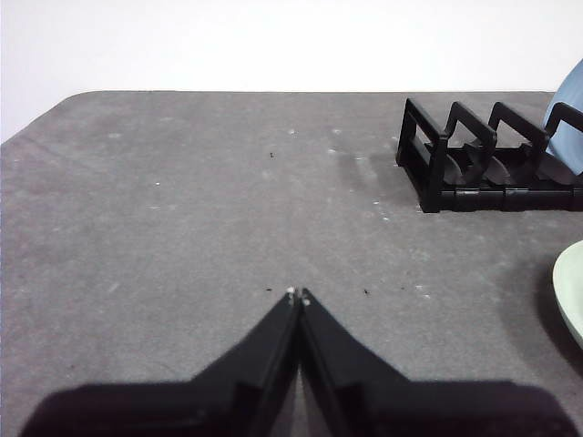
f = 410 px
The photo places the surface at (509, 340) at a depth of 11 inches.
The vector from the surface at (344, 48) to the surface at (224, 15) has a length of 8 inches.
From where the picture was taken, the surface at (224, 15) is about 27 inches away.
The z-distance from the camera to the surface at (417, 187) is 17 inches.
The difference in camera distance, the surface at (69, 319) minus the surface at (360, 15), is -16 inches.
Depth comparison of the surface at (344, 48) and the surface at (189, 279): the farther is the surface at (344, 48).
